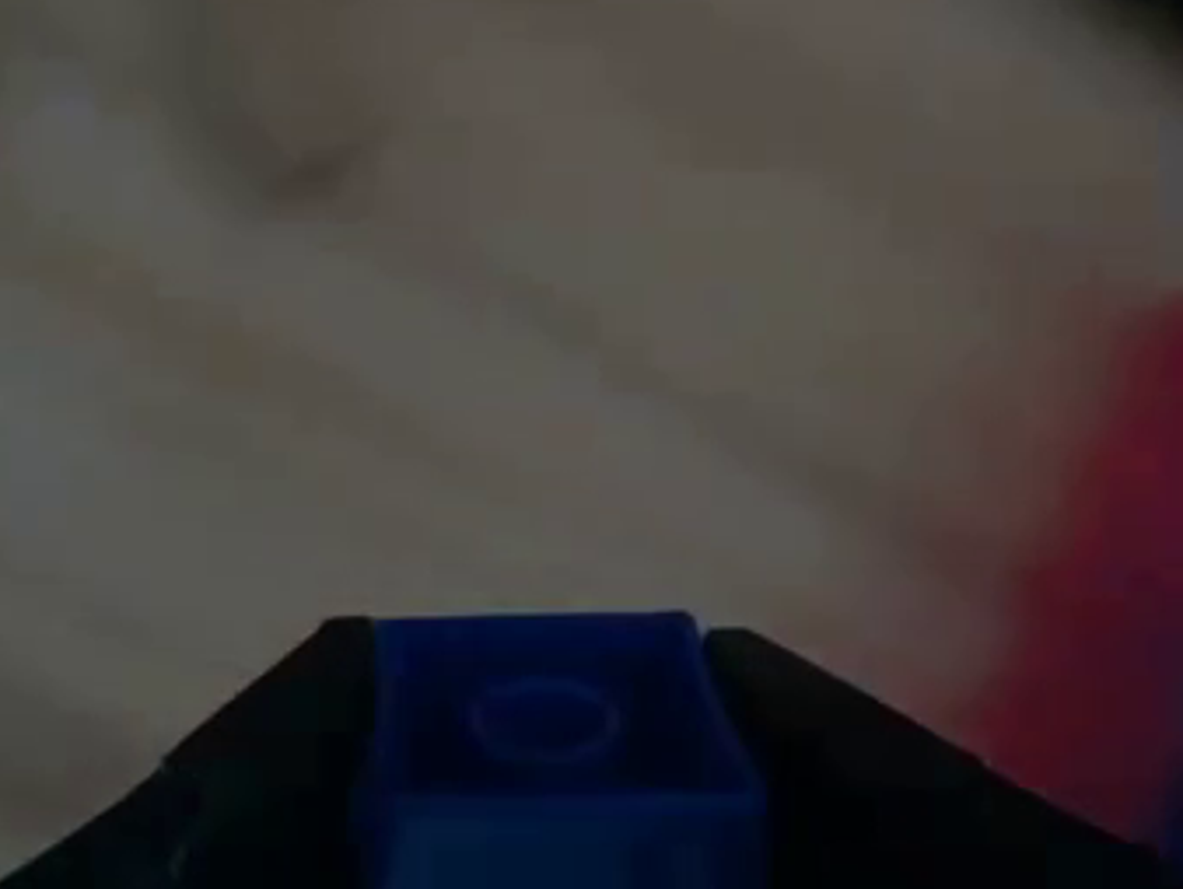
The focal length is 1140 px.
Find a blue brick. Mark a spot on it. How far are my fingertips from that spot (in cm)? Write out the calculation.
Where the fingertips would meet: at (551, 664), depth: about 10.9 cm
Blue brick: at (558, 803), depth: about 8.3 cm
Forward = object depth - fingertip depth = 8.3 - 10.9 = -2.6 cm
Right of the fingertips: about -0.2 cm
Down from the fingertips: about 0.6 cm
Distance = sqrt(forward^2 + right^2 + down^2) = sqrt((-2.6)^2 + (-0.2)^2 + 0.6^2) = 2.7 cm
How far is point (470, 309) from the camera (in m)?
0.242
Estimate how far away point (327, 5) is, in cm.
23.0
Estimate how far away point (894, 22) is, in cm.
24.9
